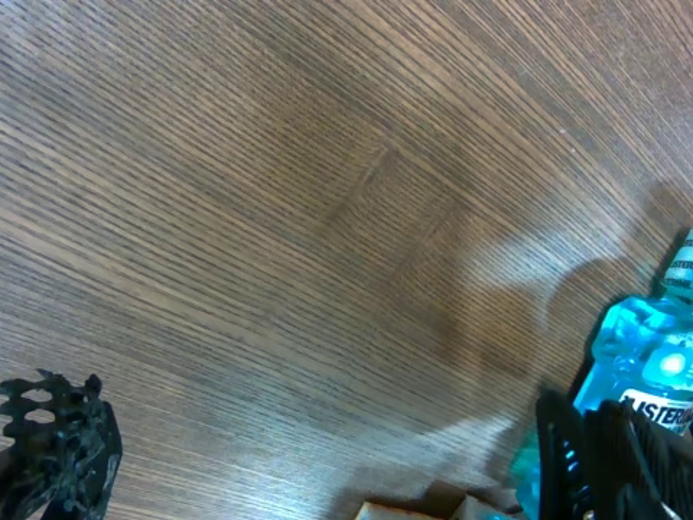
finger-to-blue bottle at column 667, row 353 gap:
18.2 cm
